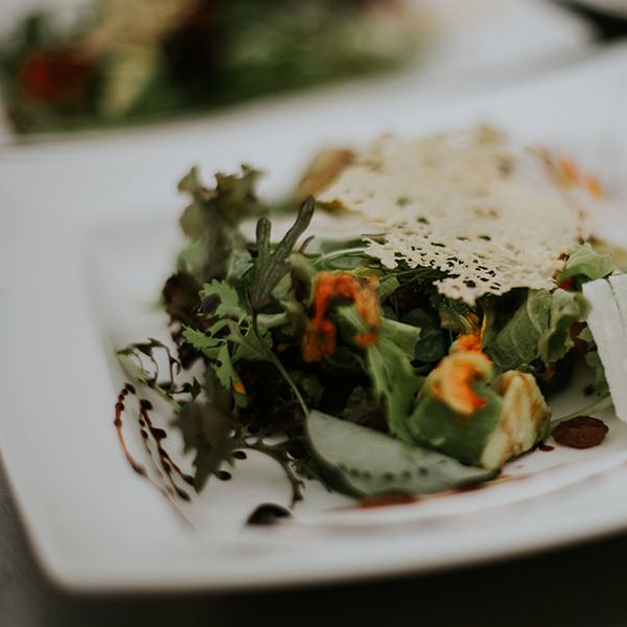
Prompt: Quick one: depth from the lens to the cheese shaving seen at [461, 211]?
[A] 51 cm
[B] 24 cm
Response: [A] 51 cm

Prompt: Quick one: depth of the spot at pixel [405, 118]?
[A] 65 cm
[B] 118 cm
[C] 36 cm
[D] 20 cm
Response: [A] 65 cm

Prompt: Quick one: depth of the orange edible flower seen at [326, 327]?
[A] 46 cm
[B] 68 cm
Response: [A] 46 cm

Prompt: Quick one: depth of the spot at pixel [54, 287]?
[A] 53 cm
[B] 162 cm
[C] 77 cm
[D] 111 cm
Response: [A] 53 cm

